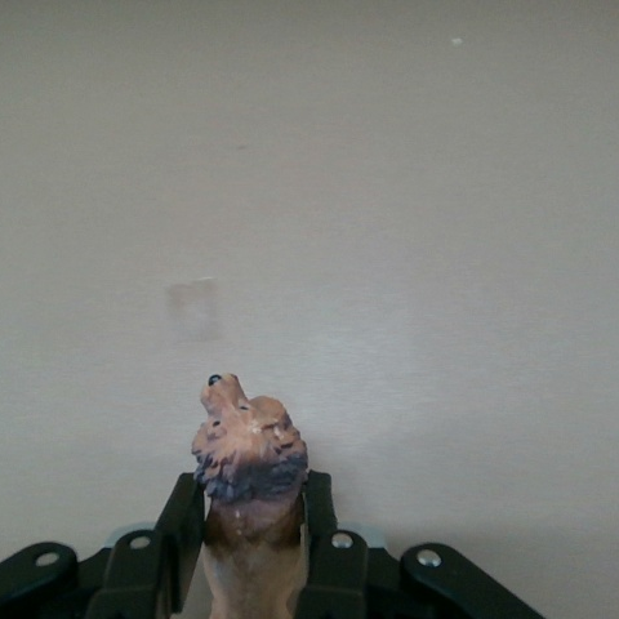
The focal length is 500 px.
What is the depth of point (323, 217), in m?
0.233
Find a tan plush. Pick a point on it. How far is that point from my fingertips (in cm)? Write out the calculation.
Where the fingertips would meet: pixel (252, 504), depth ≈ 16.4 cm
Tan plush: pixel (249, 448), depth ≈ 13.1 cm
Ahead = object depth - fingertip depth = 13.1 - 16.4 = -3.3 cm
Right of the fingertips ≈ 0.1 cm
Down from the fingertips ≈ -2.7 cm
Straight-line distance = √(ahead² + right² + down²) = √((-3.3)² + 0.1² + (-2.7)²) = 4.3 cm
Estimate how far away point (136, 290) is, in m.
0.229
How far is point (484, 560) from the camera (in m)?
0.188
